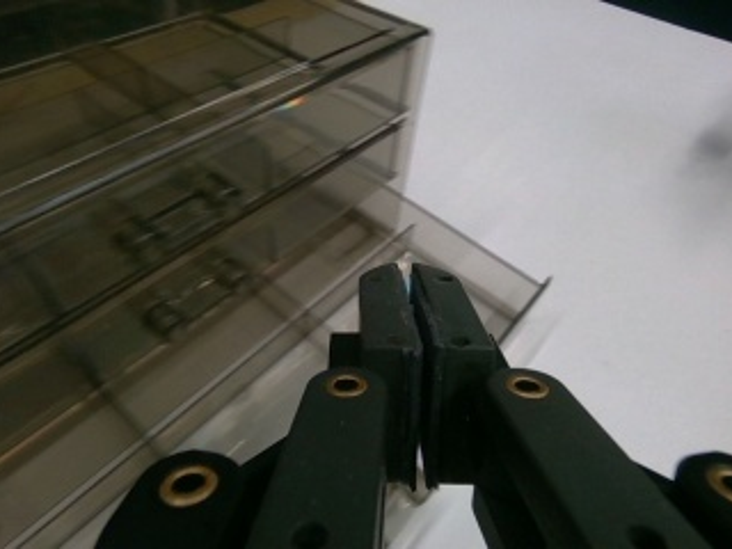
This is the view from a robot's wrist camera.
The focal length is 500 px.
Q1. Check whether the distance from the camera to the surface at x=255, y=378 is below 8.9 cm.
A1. No.

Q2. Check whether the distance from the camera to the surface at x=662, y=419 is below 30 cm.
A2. Yes.

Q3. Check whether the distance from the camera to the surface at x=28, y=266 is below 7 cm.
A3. No.

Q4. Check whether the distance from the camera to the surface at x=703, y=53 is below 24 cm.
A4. No.

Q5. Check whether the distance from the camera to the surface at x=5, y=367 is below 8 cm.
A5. No.

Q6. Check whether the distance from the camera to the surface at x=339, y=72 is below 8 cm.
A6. No.

